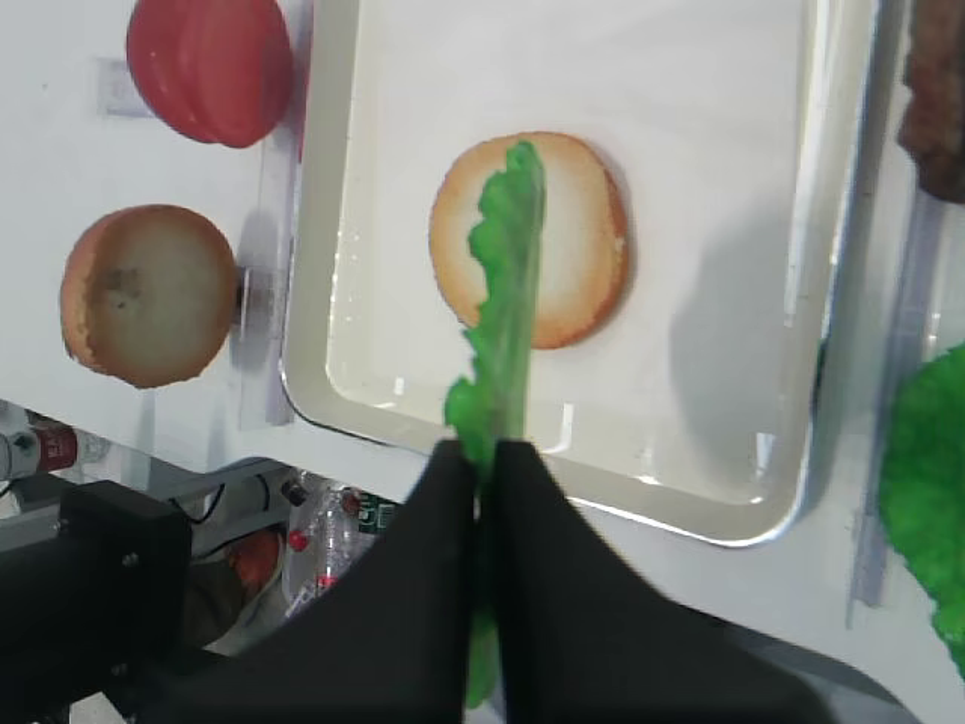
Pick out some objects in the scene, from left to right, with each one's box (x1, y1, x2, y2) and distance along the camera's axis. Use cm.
- plastic bottle: [0, 424, 109, 480]; 101.6 cm
- bread bun: [60, 205, 237, 388]; 36.6 cm
- clear plastic holder: [93, 0, 314, 430]; 41.9 cm
- red tomato slice: [127, 0, 216, 143]; 32.8 cm
- red tomato slice: [178, 0, 294, 148]; 35.0 cm
- white tray: [282, 0, 876, 546]; 29.8 cm
- plastic bottle: [288, 487, 338, 554]; 120.9 cm
- plastic bottle: [314, 489, 357, 593]; 117.2 cm
- bread bun: [430, 131, 629, 348]; 31.0 cm
- clear plastic holder: [846, 3, 965, 624]; 27.1 cm

